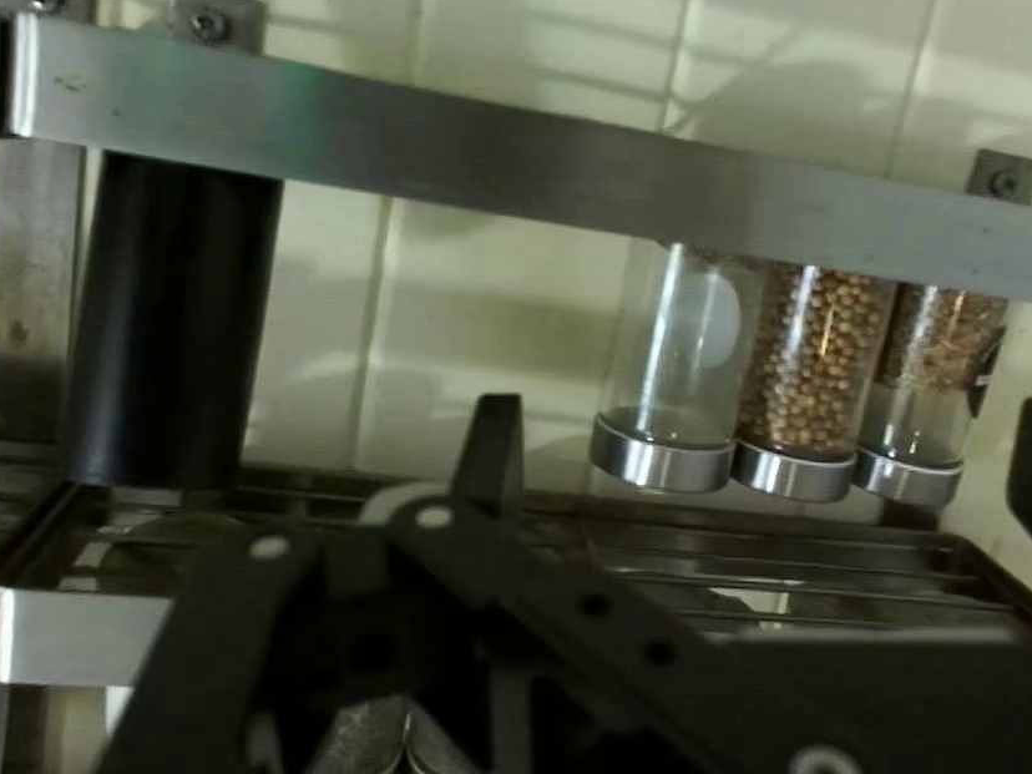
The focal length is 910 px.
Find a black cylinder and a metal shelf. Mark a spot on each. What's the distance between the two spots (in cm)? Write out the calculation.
Black cylinder: at (172, 313), depth ≈ 20.3 cm
Metal shelf: at (561, 165), depth ≈ 21.1 cm
Difference across the image ≈ 9.2 cm
Depth difference = 21.1 − 20.3 = 0.8 cm
Distance = √(difference across the image² + depth difference²) = √(9.2² + 0.8²) = 9.2 cm
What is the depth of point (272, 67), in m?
0.194
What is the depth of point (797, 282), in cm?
27.6
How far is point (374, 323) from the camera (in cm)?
29.6
